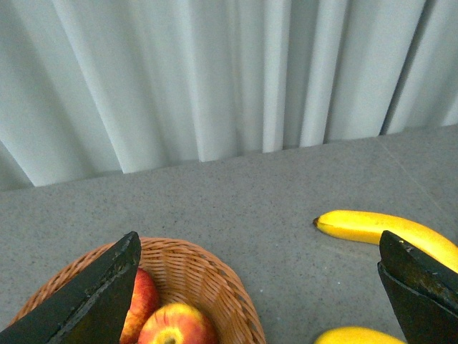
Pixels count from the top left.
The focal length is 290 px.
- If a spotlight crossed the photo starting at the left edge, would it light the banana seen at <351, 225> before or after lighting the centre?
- after
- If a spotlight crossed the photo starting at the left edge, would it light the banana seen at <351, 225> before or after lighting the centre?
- after
